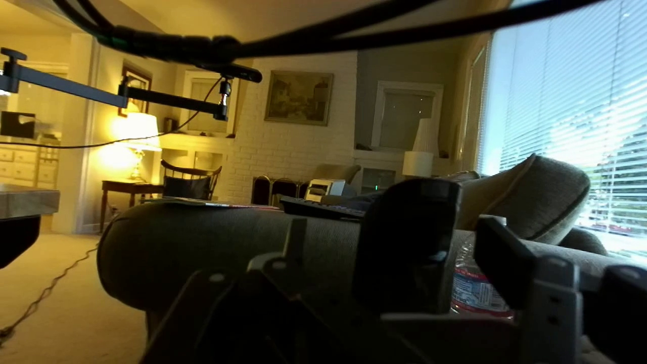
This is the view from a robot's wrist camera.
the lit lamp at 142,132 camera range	168.4 in
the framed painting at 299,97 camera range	158.1 in
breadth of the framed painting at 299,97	27.6 in
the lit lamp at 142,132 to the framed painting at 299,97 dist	74.0 in
